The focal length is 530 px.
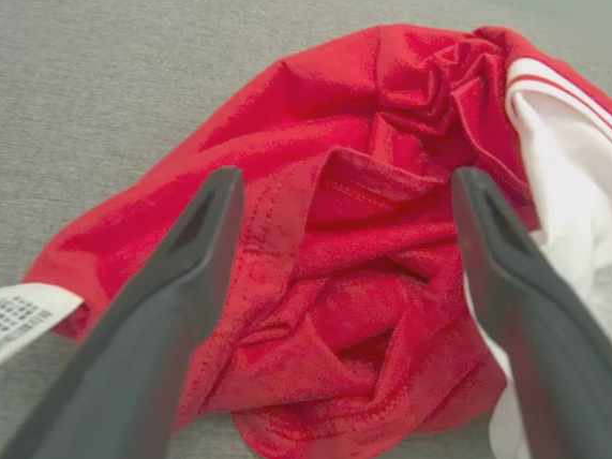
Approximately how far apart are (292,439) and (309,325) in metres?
0.040

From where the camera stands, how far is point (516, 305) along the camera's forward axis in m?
0.079

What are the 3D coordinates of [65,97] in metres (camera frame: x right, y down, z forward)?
(-0.117, -0.065, 0.255)

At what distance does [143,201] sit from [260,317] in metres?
0.058

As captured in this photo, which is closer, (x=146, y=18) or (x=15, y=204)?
(x=15, y=204)

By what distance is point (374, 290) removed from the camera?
0.189m

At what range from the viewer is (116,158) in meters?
0.240

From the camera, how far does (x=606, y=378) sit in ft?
0.220

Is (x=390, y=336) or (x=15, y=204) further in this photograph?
(x=15, y=204)

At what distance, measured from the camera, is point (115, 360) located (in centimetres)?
7.2

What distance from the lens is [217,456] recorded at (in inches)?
7.42

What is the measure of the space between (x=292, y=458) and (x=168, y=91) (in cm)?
18.3

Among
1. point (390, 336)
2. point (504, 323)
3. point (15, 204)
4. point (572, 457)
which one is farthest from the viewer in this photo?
point (15, 204)

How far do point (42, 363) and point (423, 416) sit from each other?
0.131 m

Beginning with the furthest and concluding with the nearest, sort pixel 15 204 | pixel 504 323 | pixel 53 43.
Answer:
pixel 53 43 → pixel 15 204 → pixel 504 323

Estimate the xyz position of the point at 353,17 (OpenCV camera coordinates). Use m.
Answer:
(0.033, -0.148, 0.351)

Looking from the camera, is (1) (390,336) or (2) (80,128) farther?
(2) (80,128)

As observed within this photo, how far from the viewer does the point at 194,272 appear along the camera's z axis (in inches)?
3.39

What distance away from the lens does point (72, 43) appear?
10.92 inches

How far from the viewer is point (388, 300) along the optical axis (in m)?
0.188

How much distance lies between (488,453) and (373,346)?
6.3 centimetres

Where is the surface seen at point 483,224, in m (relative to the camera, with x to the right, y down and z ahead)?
(0.032, -0.001, 0.092)

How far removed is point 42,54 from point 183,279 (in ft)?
0.790
